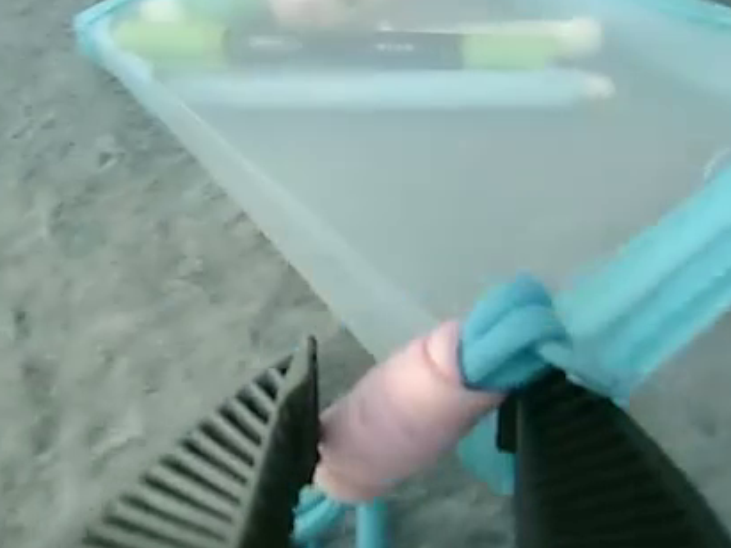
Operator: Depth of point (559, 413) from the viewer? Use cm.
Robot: It's about 10.4 cm away.
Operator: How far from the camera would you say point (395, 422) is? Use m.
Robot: 0.113 m, roughly.
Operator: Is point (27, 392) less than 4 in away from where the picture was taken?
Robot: No.
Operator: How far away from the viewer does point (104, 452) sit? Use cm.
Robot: 19.8 cm or so.
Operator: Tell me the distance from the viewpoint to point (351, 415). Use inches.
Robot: Roughly 4.7 in from the viewpoint.
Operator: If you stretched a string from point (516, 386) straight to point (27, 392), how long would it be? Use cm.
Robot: Around 14.9 cm, point to point.
